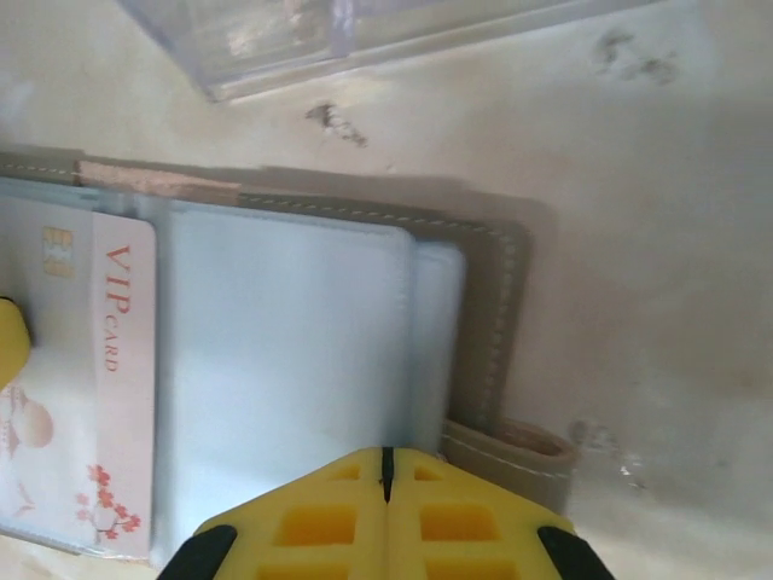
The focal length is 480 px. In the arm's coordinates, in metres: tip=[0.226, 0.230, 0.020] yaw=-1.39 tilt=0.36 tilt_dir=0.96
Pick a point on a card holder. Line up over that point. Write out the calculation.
Card holder: at (488, 314)
Spot straight below the gripper: (404, 442)
Offset right in the picture ≈ 0.017 m
Offset up in the picture ≈ 0.030 m
Picture right, in the arm's axes = (cos(yaw), sin(yaw)) = (cos(-1.39), sin(-1.39)) = (0.180, -0.984)
Picture up, in the arm's axes = (-sin(yaw), cos(yaw)) = (0.984, 0.180)
Move = offset right × picture right + offset up × picture up = 0.017 × (0.180, -0.984) + 0.030 × (0.984, 0.180) = (0.033, -0.011) m
Goal = tip + move = (0.226, 0.230) + (0.033, -0.011) = (0.259, 0.219) m
Distance to move = √(0.033² + (-0.011)²) = 0.035 m
Lined up before the move (within 0.02 m)? 0.035 ≥ 0.02, so no
